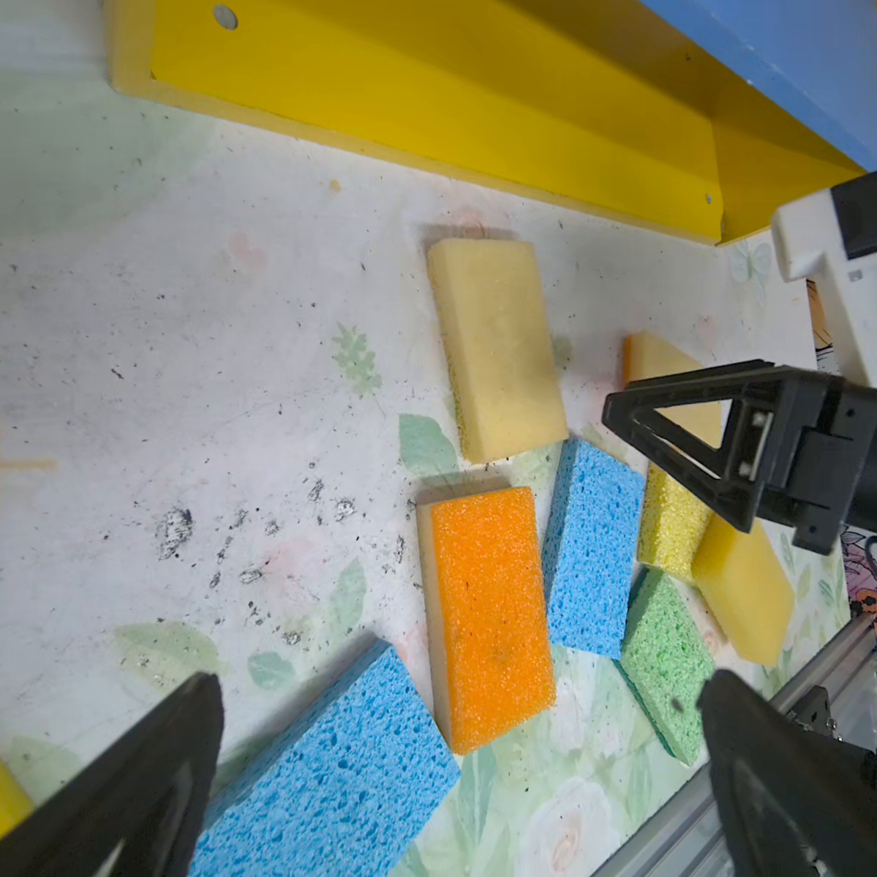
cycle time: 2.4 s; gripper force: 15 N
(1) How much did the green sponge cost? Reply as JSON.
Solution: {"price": null, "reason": "can't tell from the photo"}
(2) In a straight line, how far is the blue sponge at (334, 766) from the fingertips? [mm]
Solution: 150 mm.
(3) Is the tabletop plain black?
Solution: No, it's whitish with a leaf pattern
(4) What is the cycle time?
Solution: 2.4 s
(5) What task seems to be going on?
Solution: Robot picking up or sorting sponges
